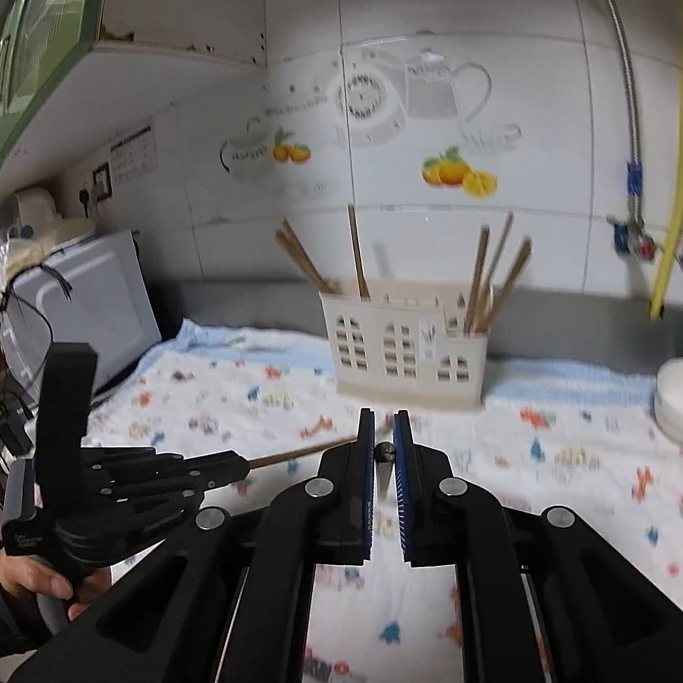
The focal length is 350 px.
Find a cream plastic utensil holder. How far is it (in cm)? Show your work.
Location: (400, 347)
Edges: (329, 341), (486, 347)
Size in pixels = √((486 − 329)² + (347 − 341)²) = 157 px
Real size ≈ 18.9 cm
Distance = focal length × real size ÷ size in pixels = 350 × 18.9 ÷ 157 = 42.1 cm
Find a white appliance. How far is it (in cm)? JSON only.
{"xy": [106, 311], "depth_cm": 49.2}
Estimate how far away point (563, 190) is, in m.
0.388
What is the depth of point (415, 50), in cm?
35.0
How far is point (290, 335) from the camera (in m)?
0.563
